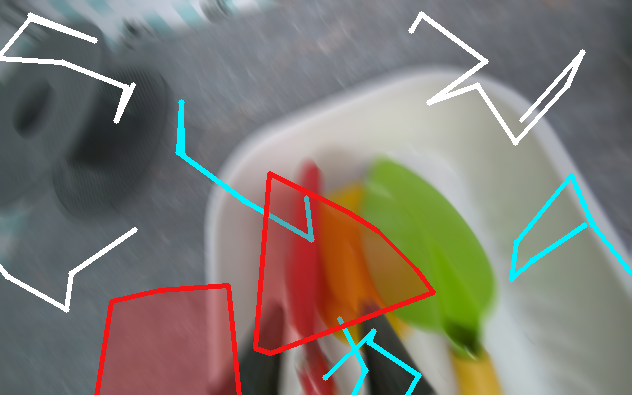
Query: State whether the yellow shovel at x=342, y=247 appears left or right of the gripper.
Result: Right
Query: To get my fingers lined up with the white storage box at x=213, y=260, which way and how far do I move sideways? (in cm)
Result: Left: 5.4 centimetres
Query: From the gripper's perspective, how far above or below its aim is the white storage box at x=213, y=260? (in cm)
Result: Up: 0.8 centimetres
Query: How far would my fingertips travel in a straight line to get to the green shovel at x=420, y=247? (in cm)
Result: 6.4 centimetres
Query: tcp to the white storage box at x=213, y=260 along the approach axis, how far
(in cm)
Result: 2.3 centimetres
